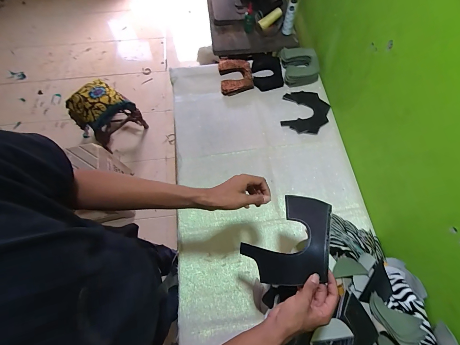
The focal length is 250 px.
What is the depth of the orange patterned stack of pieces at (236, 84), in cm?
101.7
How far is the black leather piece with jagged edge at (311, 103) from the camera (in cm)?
97.3
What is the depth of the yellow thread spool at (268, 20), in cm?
111.6
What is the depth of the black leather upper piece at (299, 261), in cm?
51.5
